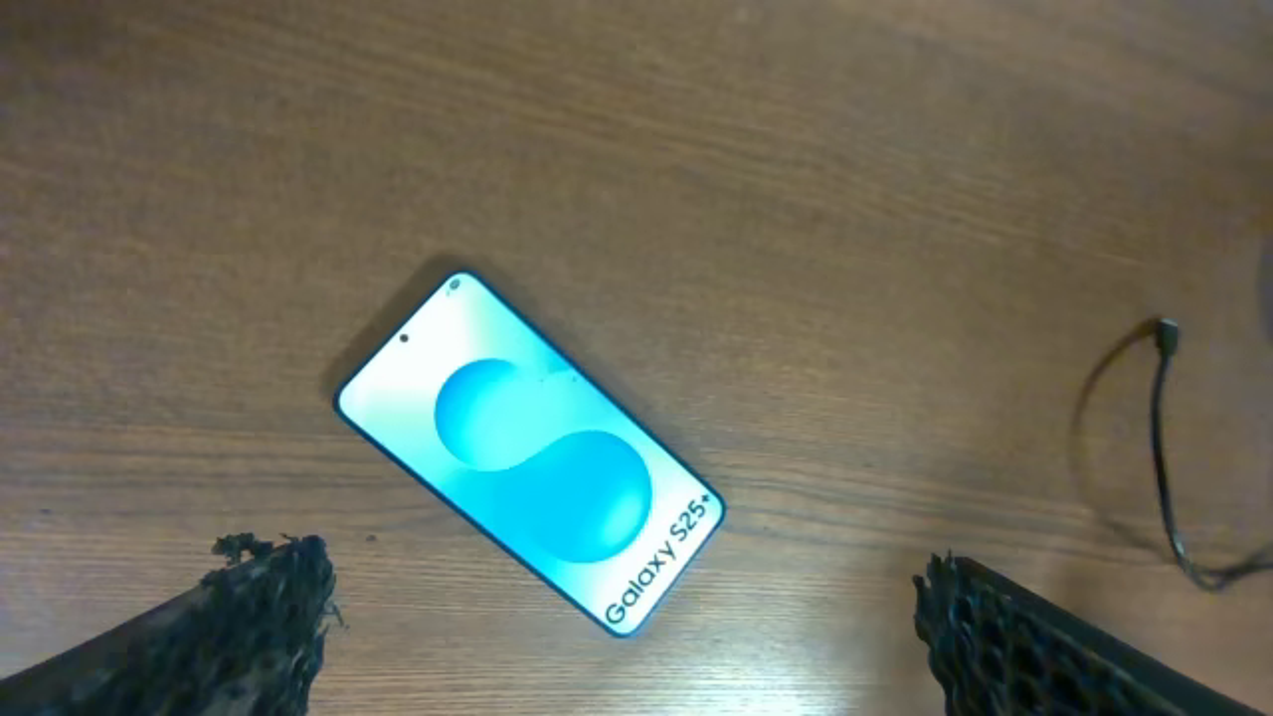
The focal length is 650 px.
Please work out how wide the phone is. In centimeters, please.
7.3 centimetres
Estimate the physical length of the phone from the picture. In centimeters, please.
15.5 centimetres
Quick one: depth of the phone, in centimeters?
25.6 centimetres
